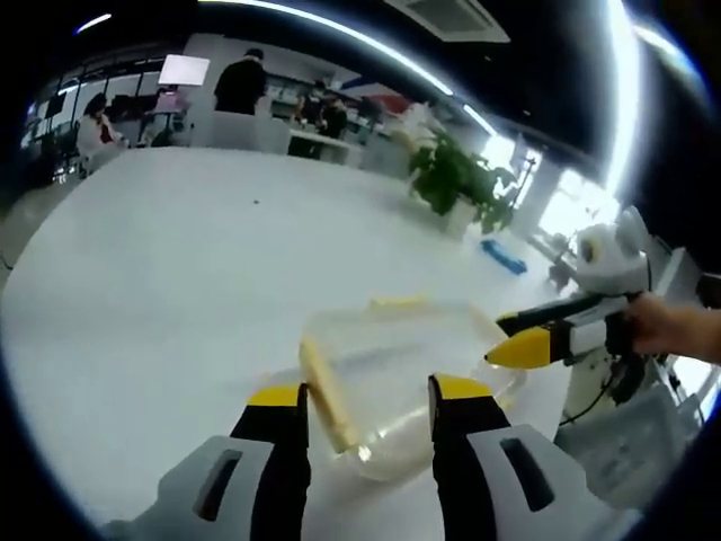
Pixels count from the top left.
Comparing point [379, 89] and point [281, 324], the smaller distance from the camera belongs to point [281, 324].
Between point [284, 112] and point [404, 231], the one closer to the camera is point [404, 231].
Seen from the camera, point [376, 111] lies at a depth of 12 ft.
